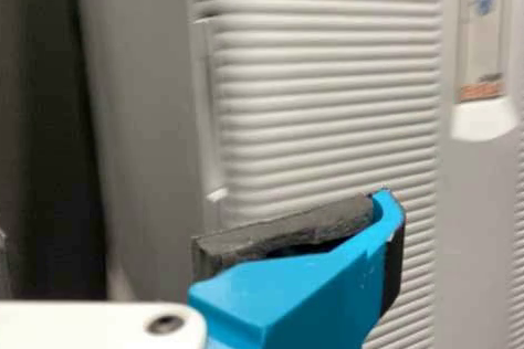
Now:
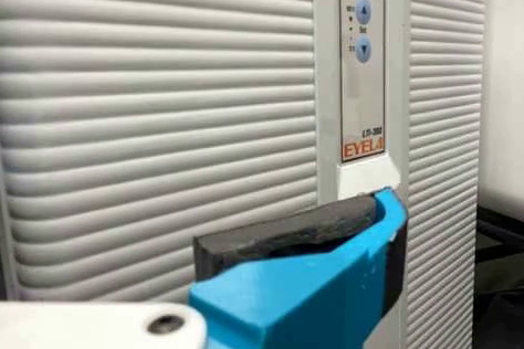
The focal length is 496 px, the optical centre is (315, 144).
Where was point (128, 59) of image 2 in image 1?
[297, 7]
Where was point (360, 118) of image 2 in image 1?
[478, 66]
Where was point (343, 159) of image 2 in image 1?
[461, 100]
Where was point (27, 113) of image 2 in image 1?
[234, 43]
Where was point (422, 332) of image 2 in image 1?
out of view
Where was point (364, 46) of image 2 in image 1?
[484, 2]
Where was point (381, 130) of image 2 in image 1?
[498, 77]
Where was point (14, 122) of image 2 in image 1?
[226, 49]
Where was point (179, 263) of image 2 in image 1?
[326, 162]
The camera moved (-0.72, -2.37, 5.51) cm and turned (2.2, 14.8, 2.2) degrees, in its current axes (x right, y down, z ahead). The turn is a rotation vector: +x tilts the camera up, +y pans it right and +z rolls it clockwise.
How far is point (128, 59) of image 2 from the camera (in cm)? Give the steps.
Same point in image 1: (297, 7)
Lens distortion: small
With the camera's turn undone = (297, 7) rotated by (-2.2, -14.8, -2.2) degrees = (160, 25)
Parallax in y = 25 - 59 = -34 px
Pixels from centre = 25 - 144 = -119 px
Depth = (focal length * move down - pixels from centre * move ahead) / parallax = (496 * (-2.37) - (-119) * 5.51) / (-34) = (-1175.52 - (-655.69)) / (-34) = -519.83 / (-34) = 15.3 cm
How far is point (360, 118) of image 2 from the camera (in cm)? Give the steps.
Same point in image 1: (478, 66)
Lens distortion: small
With the camera's turn undone = (478, 66) rotated by (-2.2, -14.8, -2.2) degrees = (341, 85)
Parallax in y = 85 - 118 = -33 px
Pixels from centre = 85 - 144 = -59 px
Depth = (focal length * move down - pixels from centre * move ahead) / parallax = (496 * (-2.37) - (-59) * 5.51) / (-33) = (-1175.52 - (-325.09)) / (-33) = -850.43 / (-33) = 25.8 cm
